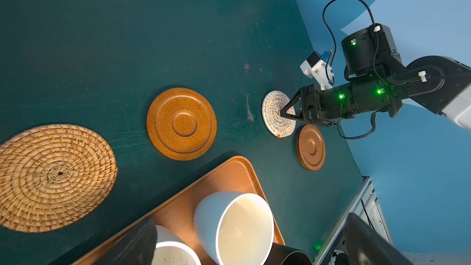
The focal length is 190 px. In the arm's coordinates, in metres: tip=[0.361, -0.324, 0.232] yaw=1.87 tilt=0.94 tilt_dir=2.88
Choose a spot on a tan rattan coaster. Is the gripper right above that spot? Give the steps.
Tan rattan coaster: at (52, 169)
Where the gripper would land: (156, 191)
Offset right in the image ≈ -0.111 m
Offset up in the image ≈ 0.028 m
Image right, in the arm's axes = (cos(yaw), sin(yaw)) = (cos(1.87), sin(1.87)) = (-0.295, 0.956)
Image up, in the arm's axes = (-sin(yaw), cos(yaw)) = (-0.956, -0.295)
Move = offset right * image right + offset up * image up = -0.111 * (-0.295, 0.956) + 0.028 * (-0.956, -0.295) = (0.006, -0.114) m
New position = tip + move = (0.361, -0.324) + (0.006, -0.114) = (0.367, -0.438) m
Distance to move = sqrt(0.006^2 + (-0.114)^2) = 0.114 m
Lined up (within 0.02 m)? 0.114 >= 0.02, so no
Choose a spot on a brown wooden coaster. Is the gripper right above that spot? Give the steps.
Brown wooden coaster: at (182, 119)
Where the gripper would land: (156, 191)
Offset right in the image ≈ 0.023 m
Offset up in the image ≈ 0.099 m
Image right, in the arm's axes = (cos(yaw), sin(yaw)) = (cos(1.87), sin(1.87)) = (-0.295, 0.956)
Image up, in the arm's axes = (-sin(yaw), cos(yaw)) = (-0.956, -0.295)
Move = offset right * image right + offset up * image up = 0.023 * (-0.295, 0.956) + 0.099 * (-0.956, -0.295) = (-0.101, -0.007) m
New position = tip + move = (0.361, -0.324) + (-0.101, -0.007) = (0.260, -0.331) m
Distance to move = sqrt((-0.101)^2 + (-0.007)^2) = 0.101 m
Lined up (within 0.02 m)? 0.101 >= 0.02, so no
